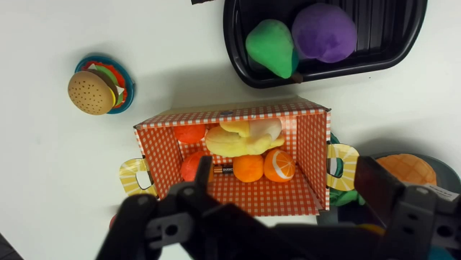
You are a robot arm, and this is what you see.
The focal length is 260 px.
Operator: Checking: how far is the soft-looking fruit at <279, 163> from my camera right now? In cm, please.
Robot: 44.0 cm.
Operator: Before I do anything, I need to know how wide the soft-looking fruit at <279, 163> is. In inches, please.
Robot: 2.1 in.
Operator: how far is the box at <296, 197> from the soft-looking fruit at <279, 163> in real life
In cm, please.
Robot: 6.3 cm.
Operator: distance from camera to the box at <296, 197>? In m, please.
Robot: 0.438 m.
